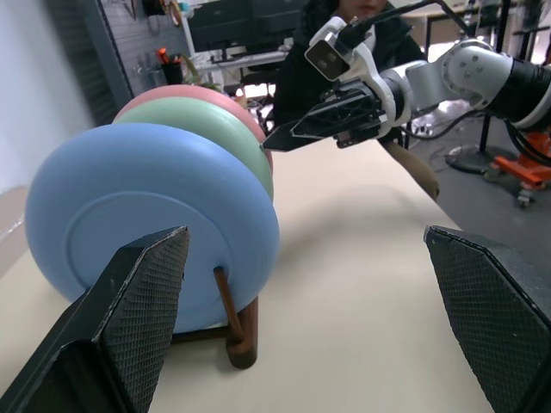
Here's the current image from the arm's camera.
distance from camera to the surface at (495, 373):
7.0 centimeters.
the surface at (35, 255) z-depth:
23.7 centimeters.
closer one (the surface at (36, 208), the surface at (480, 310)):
The surface at (480, 310).
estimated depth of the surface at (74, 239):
22.5 centimeters.
